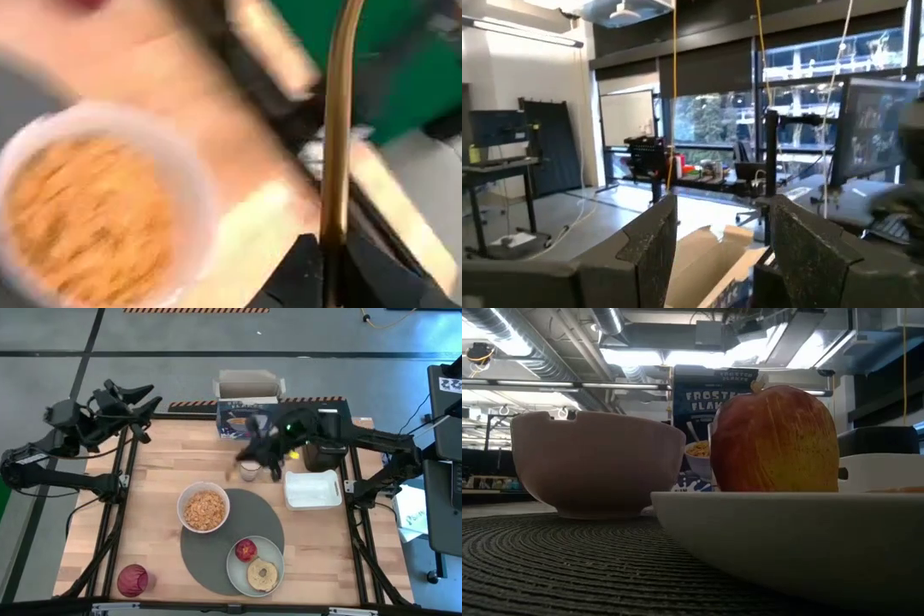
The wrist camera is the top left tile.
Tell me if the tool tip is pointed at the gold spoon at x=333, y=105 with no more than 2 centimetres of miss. no
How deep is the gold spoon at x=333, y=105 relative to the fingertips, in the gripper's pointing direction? approx. 2 centimetres
